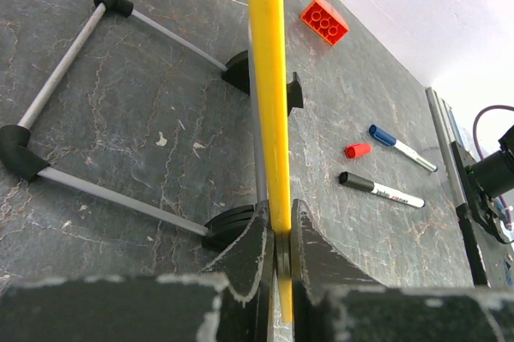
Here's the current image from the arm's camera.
Q: State whether the blue-capped marker at <377, 133> appears to the right or left of the fingertips in the image. Answer in JSON.
A: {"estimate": "right"}
Q: right or left: gripper position relative to the red cap at <357, 150> in the photo? Answer in JSON.
A: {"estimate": "left"}
